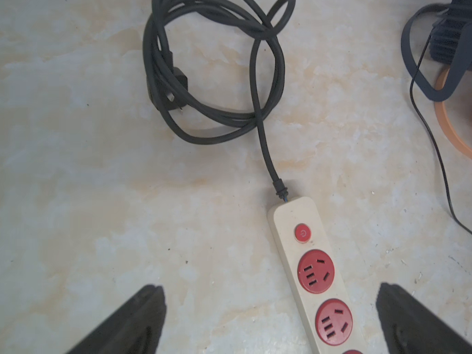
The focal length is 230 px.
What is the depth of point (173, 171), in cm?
23.4
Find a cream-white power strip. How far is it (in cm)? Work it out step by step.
Position in the image: (335, 334)
Edges: (291, 288), (338, 272)
Size in the image = sqrt((338 - 291)**2 + (288 - 272)**2) = 50 px
Real size ~ 4.7 cm
Depth = focal length * real size / size in the image = 230 * 4.7 / 50 = 21.6 cm
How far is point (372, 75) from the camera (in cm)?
29.9
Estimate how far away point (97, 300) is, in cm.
20.4
